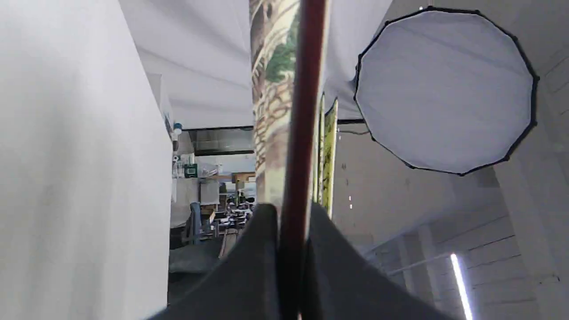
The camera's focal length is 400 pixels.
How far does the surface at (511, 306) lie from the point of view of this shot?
379.4 cm.

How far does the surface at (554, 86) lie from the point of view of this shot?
353.6 cm.

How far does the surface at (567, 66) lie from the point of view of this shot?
343.8 cm.

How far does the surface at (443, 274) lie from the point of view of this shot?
449.5 cm.

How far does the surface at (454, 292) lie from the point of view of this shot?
436.2 cm.

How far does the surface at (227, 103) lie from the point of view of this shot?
222.2 cm.

